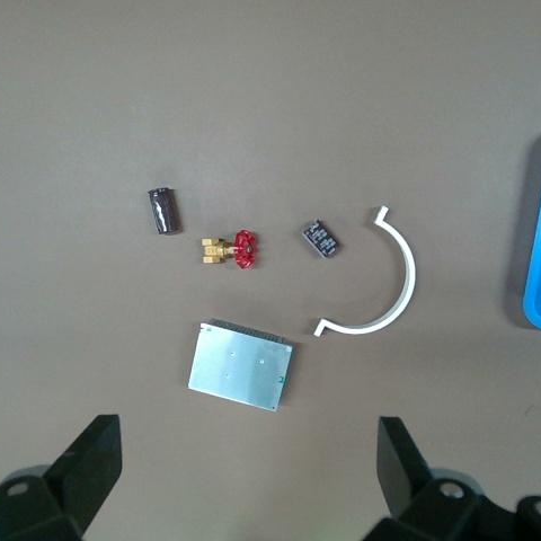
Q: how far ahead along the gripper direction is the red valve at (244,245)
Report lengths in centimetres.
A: 42.4 cm.
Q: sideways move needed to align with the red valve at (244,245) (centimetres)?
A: Left by 3.3 cm.
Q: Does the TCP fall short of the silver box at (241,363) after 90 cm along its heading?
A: No.
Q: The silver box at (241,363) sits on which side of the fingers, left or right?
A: Left.
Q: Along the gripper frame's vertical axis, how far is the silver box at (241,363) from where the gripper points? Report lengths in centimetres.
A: Down by 9.8 cm.
